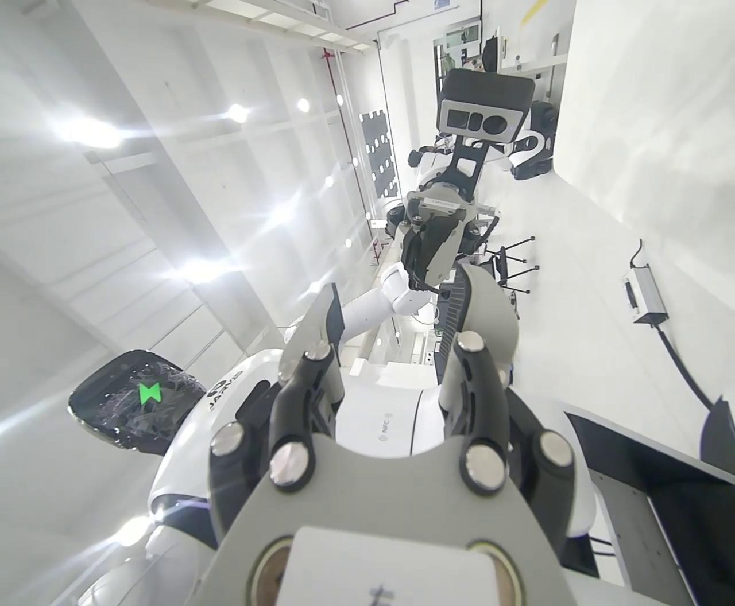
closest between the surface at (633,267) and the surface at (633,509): the surface at (633,509)
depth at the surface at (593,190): 1.2 feet
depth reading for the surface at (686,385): 3.3 feet
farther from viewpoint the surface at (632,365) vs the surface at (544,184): the surface at (544,184)
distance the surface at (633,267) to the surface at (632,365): 1.7 feet
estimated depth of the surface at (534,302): 10.2 feet
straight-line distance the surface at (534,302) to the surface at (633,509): 9.8 feet
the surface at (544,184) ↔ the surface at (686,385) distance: 7.8 feet
